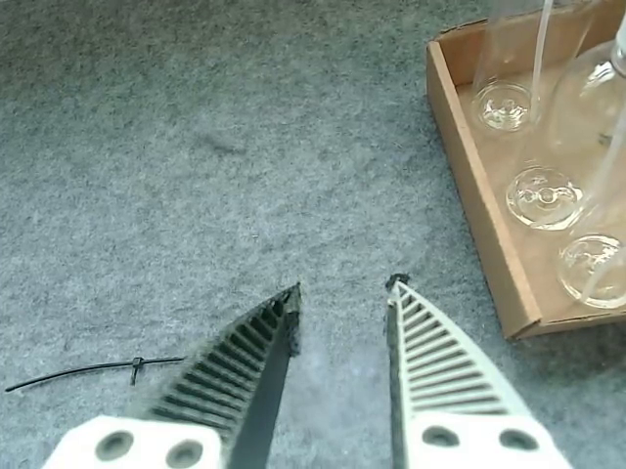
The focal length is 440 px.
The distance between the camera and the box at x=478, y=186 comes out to twenty centimetres.
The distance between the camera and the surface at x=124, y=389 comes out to twenty-three centimetres.
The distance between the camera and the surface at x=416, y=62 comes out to twenty-eight centimetres.
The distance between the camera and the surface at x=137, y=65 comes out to thirty-two centimetres.
